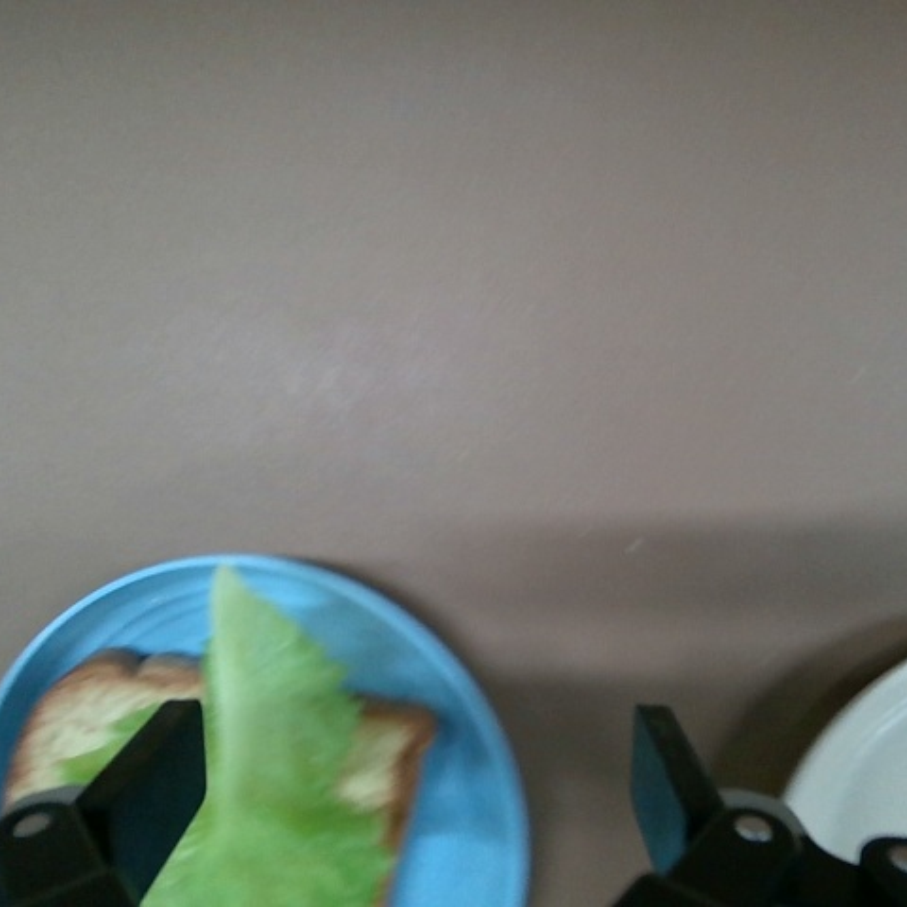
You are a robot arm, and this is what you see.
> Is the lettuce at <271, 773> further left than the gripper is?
Yep.
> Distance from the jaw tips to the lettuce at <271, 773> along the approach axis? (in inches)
Approx. 2.4 in.
